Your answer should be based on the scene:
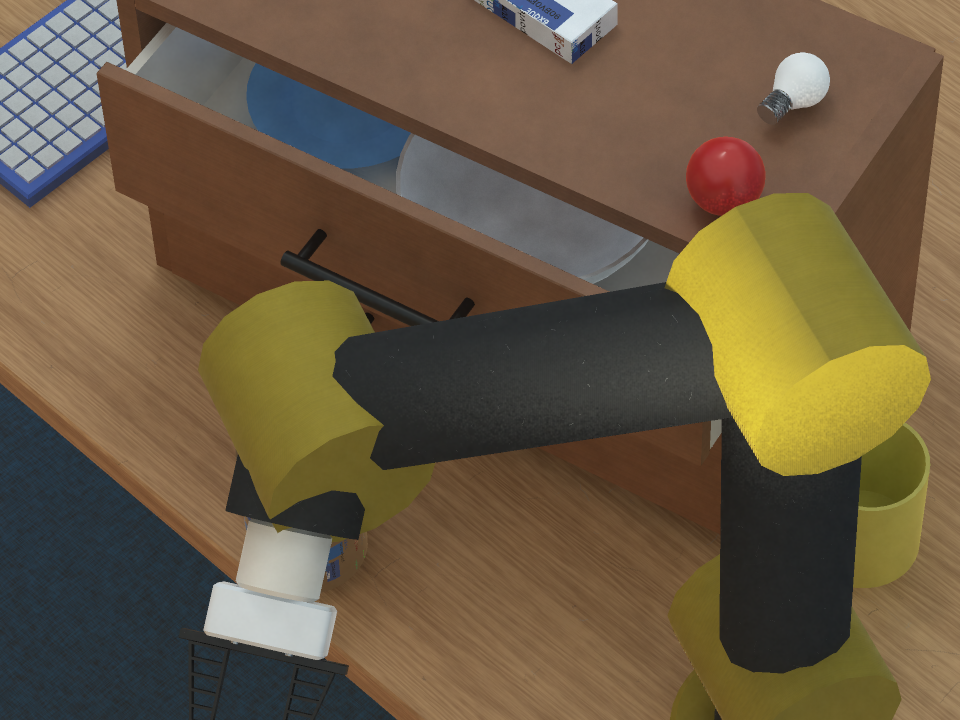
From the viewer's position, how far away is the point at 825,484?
2083mm

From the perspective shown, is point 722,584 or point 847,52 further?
point 847,52

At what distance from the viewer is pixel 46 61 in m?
2.769

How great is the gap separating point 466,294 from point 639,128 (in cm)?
15.6

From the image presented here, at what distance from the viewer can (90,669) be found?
3.257 meters

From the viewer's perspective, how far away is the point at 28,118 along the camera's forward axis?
2735 mm

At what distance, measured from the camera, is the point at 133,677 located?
3251 mm

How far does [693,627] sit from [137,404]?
0.502 metres

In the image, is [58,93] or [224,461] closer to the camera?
[224,461]

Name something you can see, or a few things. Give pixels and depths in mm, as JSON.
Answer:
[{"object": "bulb", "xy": [795, 86], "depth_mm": 2319}]

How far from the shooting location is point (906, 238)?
8.154 feet

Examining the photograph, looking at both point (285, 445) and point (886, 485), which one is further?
point (886, 485)

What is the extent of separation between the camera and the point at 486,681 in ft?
8.029

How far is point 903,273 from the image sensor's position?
252.0 cm

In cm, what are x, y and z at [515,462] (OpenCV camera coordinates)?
(2.5, 7.3, 255.5)

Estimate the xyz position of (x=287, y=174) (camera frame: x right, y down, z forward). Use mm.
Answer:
(-127, -122, 2365)

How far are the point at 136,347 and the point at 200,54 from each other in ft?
0.792

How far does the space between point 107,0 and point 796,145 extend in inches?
27.77
